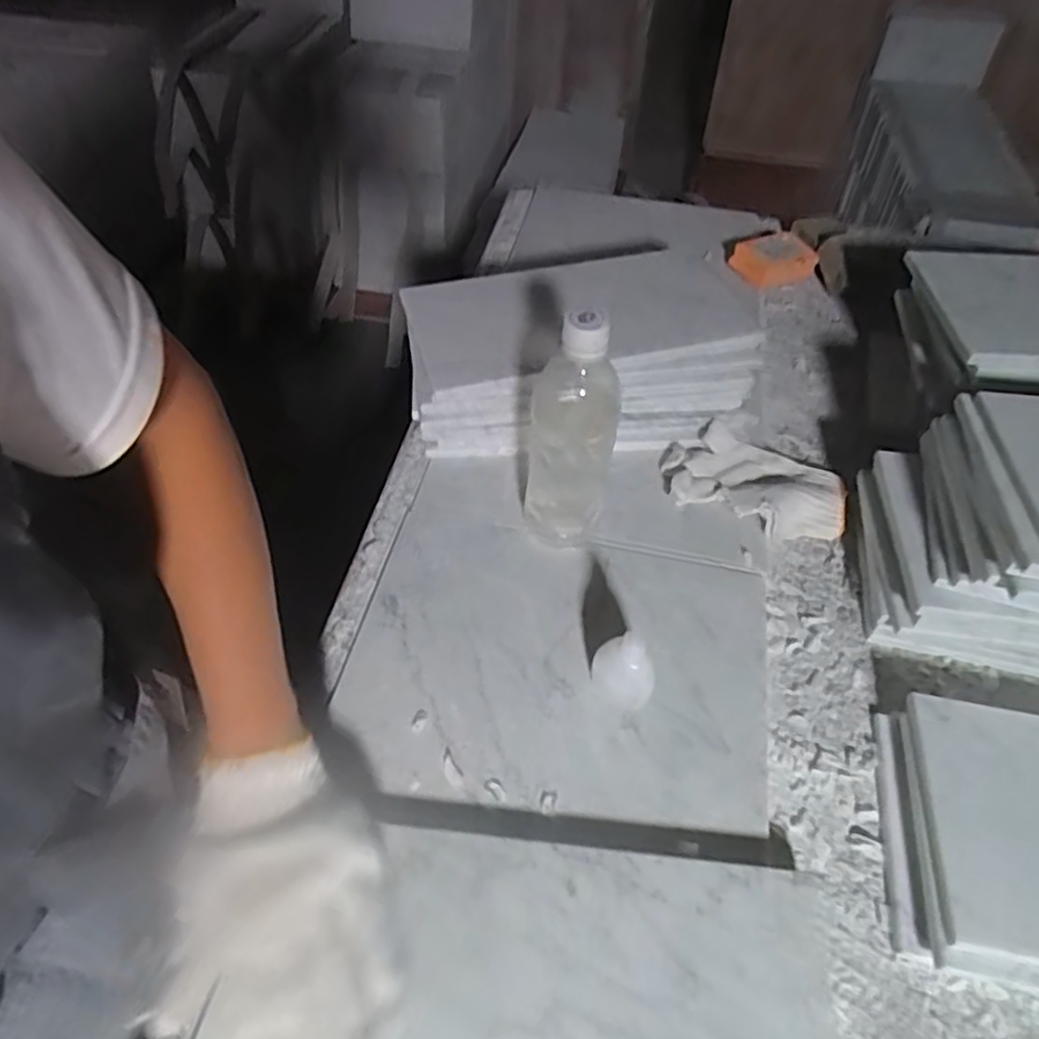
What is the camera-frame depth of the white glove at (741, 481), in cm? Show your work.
Opposite edges: (668, 447), (843, 532)
Physical span across the line of sight ≈ 17.4 cm
Apparent span = √((843 - 668)² + (532 - 447)²) = 195 px
Focal length ≈ 690 px
Distance = focal length · physical span / apparent span = 690 · 17.4 / 195 = 61.6 cm
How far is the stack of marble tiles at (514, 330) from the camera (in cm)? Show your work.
Opposite edges: (413, 376), (764, 337)
Physical span across the line of sight ≈ 33.7 cm
Apparent span = √((764 - 413)² + (376 - 337)²) = 353 px
Distance = focal length · physical span / apparent span = 690 · 33.7 / 353 = 65.9 cm
